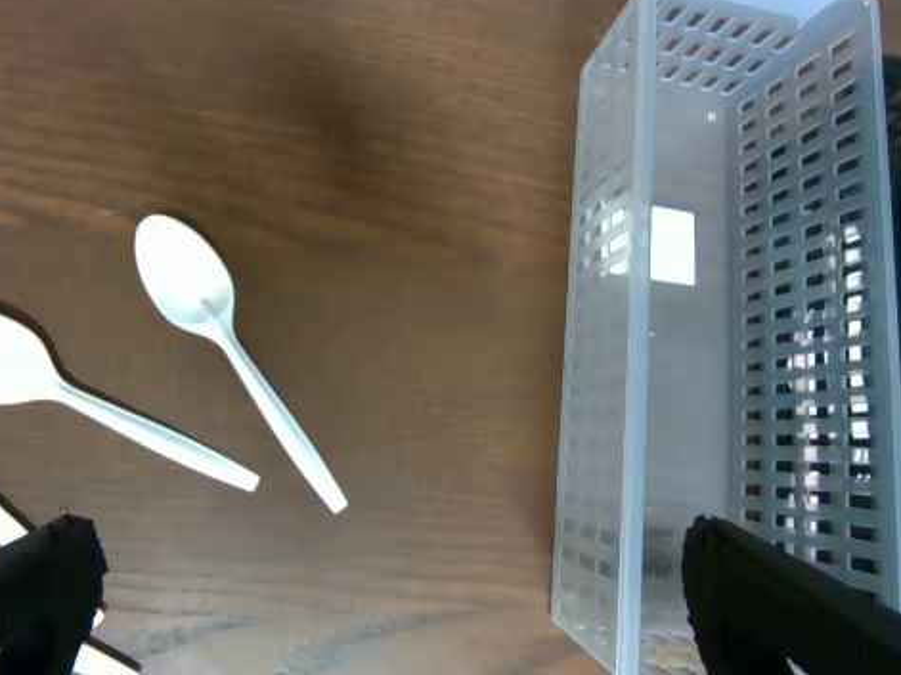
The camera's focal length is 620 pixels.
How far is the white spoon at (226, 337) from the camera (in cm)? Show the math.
Real size: about 17.2 cm
Edge pixels: (145, 221), (344, 506)
Size in pixels = sqrt((344 - 145)^2 + (506 - 221)^2) = 348 px
Depth = focal length * real size / size in pixels = 620 * 17.2 / 348 = 30.6 cm
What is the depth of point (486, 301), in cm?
34.1
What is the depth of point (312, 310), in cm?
32.1
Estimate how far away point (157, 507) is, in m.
0.291
